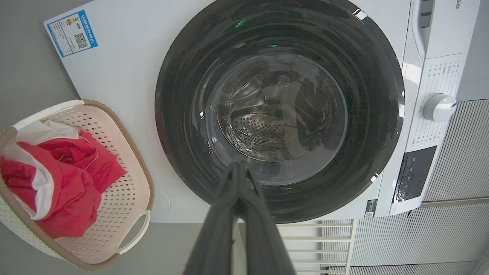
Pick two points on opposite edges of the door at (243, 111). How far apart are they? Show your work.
Actual size ~ 42.8 cm
Edge pixels: (155, 111), (398, 111)
Size in the image = 398 - 155 = 243 px
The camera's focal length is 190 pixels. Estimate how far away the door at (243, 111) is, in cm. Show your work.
Distance from the camera = focal length * actual size / size in the image = 190 * 42.8 / 243 = 33.5 cm
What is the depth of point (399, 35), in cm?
27.9
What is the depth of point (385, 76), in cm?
27.9
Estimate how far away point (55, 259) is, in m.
0.34
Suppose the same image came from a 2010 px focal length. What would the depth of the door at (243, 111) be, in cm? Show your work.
Distance from the camera = focal length * actual size / size in the image = 2010 * 42.8 / 243 = 354.0 cm
